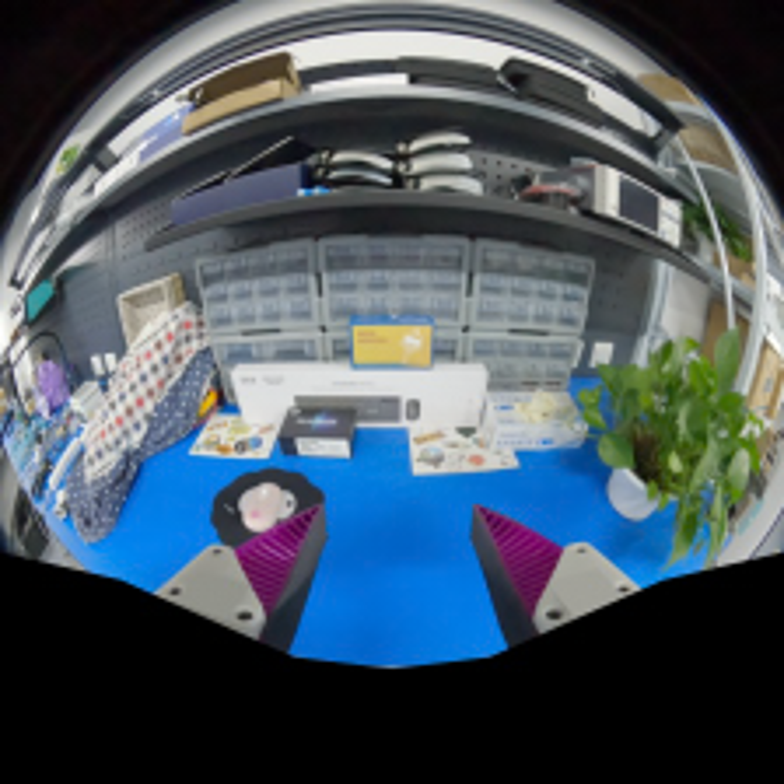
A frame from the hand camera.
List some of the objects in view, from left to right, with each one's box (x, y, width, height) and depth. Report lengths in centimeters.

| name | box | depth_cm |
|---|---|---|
| sticker sheet | [189, 413, 87, 45] | 63.2 |
| clear plastic drawer cabinet | [196, 242, 122, 90] | 56.8 |
| clear plastic drawer cabinet | [210, 329, 116, 73] | 64.3 |
| small black box | [276, 406, 81, 52] | 57.2 |
| clear plastic drawer cabinet | [318, 234, 151, 95] | 55.2 |
| clear plastic drawer cabinet | [326, 329, 136, 35] | 62.3 |
| yellow box | [350, 326, 84, 42] | 56.0 |
| sticker sheet | [410, 427, 108, 49] | 60.3 |
| clear plastic drawer cabinet | [466, 332, 115, 60] | 64.9 |
| clear plastic drawer cabinet | [469, 242, 126, 90] | 55.7 |

